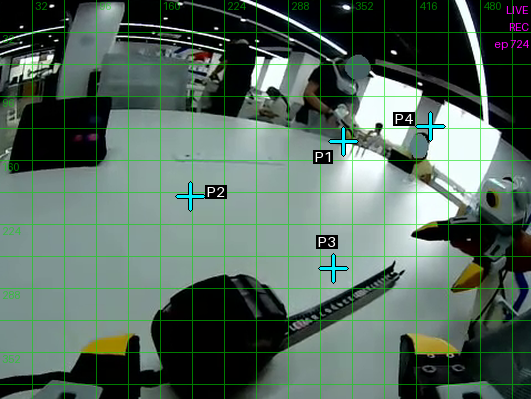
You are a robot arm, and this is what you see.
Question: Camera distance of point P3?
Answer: ~1.0 ft.

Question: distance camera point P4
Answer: ~13.8 ft.

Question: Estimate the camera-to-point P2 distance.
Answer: ~1.2 ft.

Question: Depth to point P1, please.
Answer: ~5.6 ft.

